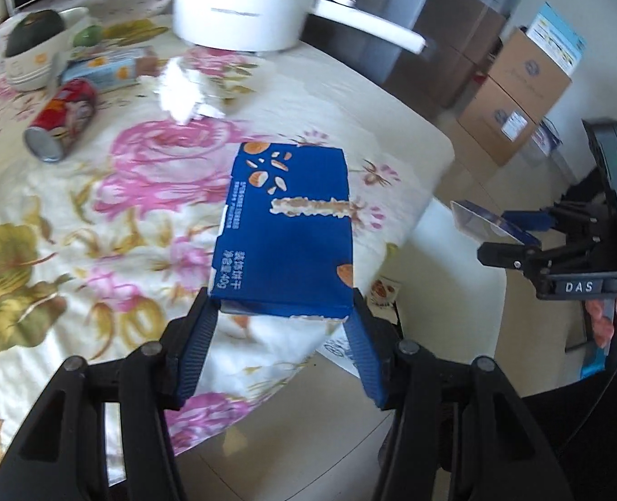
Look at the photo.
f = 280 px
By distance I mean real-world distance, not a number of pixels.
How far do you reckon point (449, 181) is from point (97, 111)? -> 95 cm
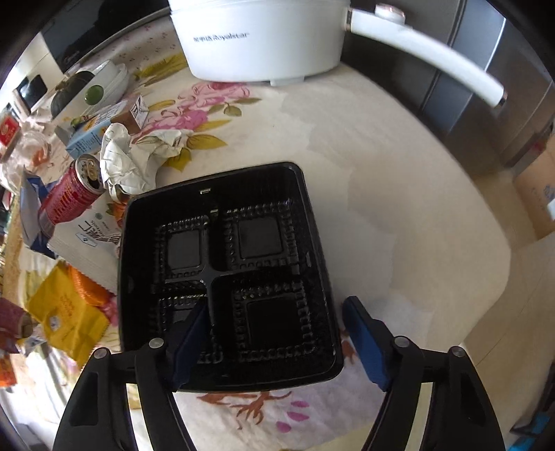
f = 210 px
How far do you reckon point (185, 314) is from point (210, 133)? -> 16 cm
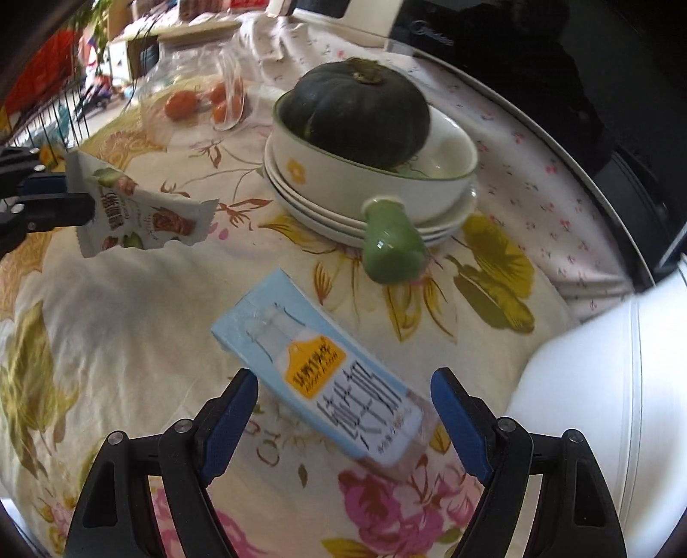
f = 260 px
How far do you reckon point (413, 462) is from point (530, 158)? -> 28 cm
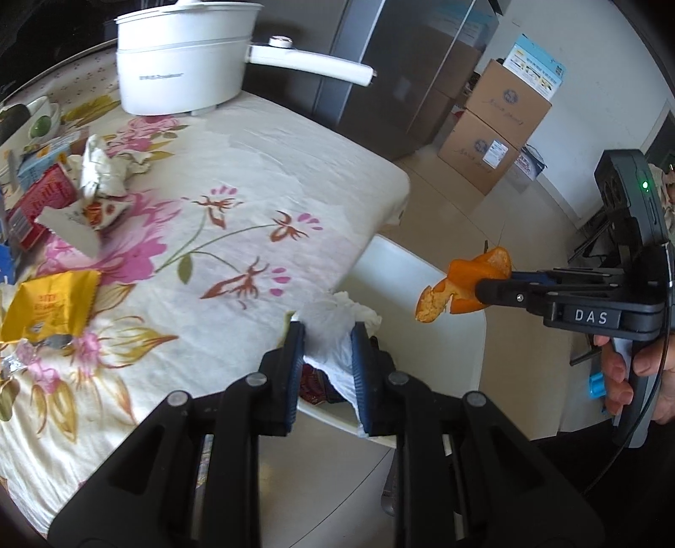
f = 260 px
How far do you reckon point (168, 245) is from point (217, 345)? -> 9 cm
